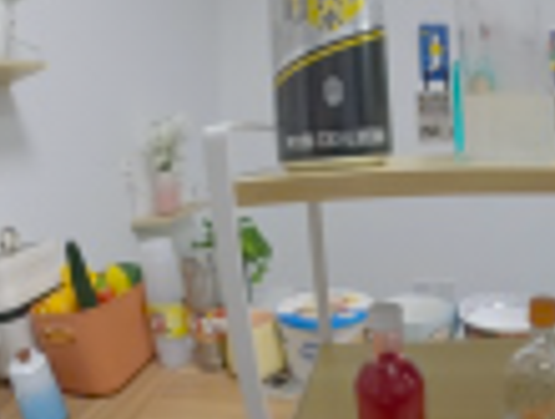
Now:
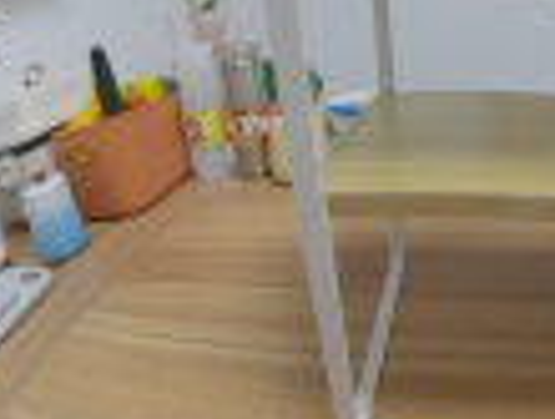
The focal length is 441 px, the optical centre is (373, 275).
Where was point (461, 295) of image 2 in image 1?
out of view
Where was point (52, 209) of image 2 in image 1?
[37, 389]
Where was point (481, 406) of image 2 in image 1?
out of view
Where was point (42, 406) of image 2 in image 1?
out of view
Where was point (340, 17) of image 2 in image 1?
hidden
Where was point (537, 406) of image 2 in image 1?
out of view
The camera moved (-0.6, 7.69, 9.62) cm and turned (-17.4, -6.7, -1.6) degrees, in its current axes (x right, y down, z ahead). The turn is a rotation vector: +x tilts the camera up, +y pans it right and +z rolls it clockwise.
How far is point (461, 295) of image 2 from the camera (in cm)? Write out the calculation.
Match in image 1: out of view, so can't triangulate
Depth: about 36.3 cm
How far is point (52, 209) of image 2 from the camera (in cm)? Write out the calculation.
Match in image 1: (37, 389)
Lens distortion: too large to triangulate
Depth: about 44.5 cm
